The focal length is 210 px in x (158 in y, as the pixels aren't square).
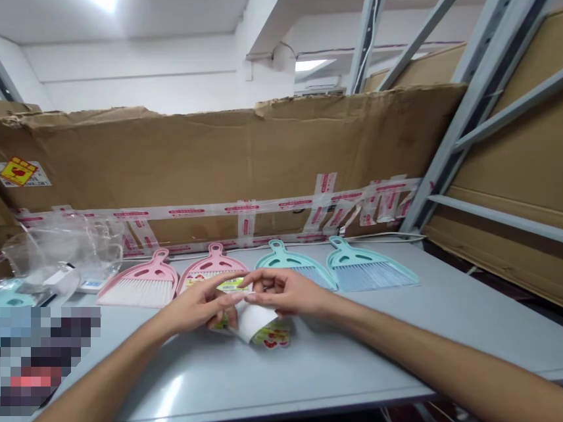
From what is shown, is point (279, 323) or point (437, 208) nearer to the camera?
point (279, 323)

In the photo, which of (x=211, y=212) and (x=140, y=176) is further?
(x=211, y=212)

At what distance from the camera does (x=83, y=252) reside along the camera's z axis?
37.5 centimetres

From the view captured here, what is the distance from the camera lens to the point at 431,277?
0.565 metres

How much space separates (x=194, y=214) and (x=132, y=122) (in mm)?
277

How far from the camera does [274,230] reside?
60.5cm

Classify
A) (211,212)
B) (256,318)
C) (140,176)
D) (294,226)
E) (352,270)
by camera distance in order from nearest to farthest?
(256,318), (140,176), (211,212), (352,270), (294,226)

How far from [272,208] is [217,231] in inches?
6.63

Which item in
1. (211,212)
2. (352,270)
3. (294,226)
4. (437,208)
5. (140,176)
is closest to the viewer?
(140,176)

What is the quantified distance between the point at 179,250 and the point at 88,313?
269 millimetres

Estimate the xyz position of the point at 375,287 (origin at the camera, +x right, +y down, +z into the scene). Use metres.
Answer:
(0.184, 0.212, 0.511)

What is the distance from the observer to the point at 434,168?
62.1 cm

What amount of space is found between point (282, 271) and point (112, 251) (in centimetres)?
39.1

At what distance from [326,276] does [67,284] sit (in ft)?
1.877

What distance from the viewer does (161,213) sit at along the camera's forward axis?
0.446 metres

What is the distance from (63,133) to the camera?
0.287m

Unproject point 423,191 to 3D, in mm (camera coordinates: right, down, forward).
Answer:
(346, -67, 659)

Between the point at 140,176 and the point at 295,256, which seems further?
the point at 295,256

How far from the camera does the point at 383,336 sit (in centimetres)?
32.3

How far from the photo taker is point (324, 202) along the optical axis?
57.0 cm

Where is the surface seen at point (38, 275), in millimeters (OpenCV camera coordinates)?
(-556, 202, 355)

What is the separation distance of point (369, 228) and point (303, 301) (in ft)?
1.555

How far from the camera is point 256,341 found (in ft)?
1.139
